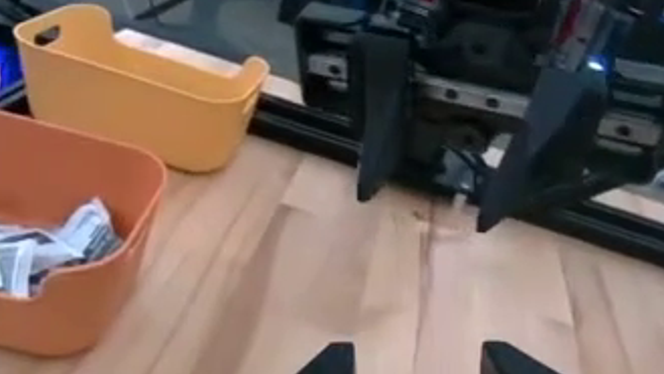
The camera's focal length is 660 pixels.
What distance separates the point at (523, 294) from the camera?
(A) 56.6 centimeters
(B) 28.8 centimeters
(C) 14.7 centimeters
(A) 56.6 centimeters
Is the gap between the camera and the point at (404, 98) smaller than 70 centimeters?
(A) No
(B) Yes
(B) Yes
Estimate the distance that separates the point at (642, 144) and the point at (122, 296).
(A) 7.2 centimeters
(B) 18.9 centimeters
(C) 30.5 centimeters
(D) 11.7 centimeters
(C) 30.5 centimeters
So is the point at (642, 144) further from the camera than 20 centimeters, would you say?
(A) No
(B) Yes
(B) Yes
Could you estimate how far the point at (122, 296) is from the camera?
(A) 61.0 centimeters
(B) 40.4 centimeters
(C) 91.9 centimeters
(B) 40.4 centimeters
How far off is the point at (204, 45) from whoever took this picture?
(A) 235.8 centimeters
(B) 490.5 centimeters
(A) 235.8 centimeters
